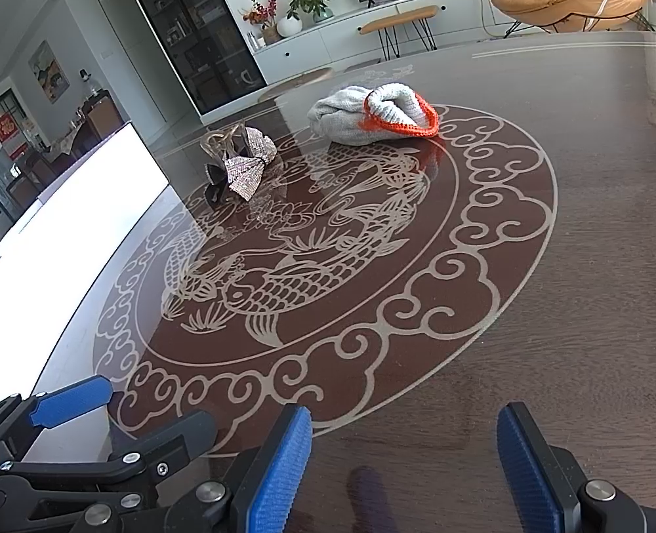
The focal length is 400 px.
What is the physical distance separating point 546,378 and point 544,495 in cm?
6.2

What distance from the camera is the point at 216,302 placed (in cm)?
23.6

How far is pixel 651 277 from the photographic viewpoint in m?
0.121

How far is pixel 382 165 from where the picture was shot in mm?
271

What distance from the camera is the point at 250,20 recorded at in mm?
2802

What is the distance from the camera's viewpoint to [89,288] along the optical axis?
0.376m

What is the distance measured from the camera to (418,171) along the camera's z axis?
246mm

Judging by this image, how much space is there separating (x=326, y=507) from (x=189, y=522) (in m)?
0.067

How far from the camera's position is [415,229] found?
8.01 inches

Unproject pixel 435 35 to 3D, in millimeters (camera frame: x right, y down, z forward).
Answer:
(640, -1572, 2320)

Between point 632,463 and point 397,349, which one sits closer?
point 632,463

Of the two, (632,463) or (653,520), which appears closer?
(653,520)

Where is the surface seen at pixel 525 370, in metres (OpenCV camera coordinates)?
(0.067, 0.035, 0.122)

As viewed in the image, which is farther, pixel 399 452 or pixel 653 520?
pixel 399 452

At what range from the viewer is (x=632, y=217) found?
146 mm

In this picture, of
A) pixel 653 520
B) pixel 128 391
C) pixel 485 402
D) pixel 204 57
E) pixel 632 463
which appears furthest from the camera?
pixel 204 57

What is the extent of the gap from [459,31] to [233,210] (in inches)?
102.29

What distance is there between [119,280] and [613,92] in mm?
450

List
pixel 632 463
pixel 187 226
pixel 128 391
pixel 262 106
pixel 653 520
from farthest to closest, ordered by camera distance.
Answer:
pixel 262 106
pixel 187 226
pixel 128 391
pixel 632 463
pixel 653 520

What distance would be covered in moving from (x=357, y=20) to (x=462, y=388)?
114.64 inches

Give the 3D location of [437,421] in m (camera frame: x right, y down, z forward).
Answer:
(0.036, 0.052, 0.124)

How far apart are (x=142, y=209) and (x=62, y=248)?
0.122m

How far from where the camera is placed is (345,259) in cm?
21.0
